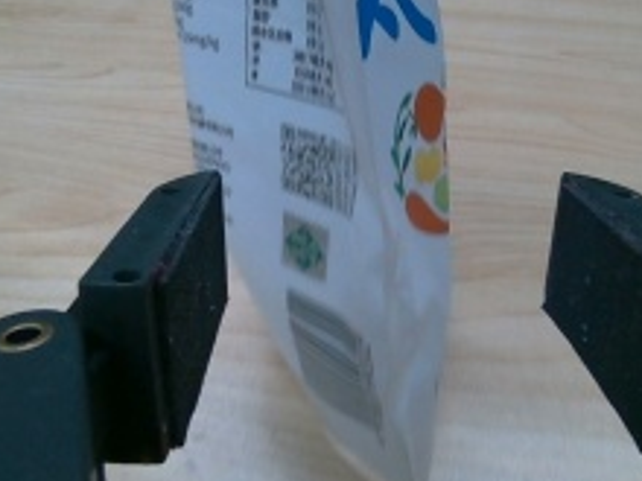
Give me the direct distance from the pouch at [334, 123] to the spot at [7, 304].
Roughly 158 mm.
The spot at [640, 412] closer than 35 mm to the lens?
No.
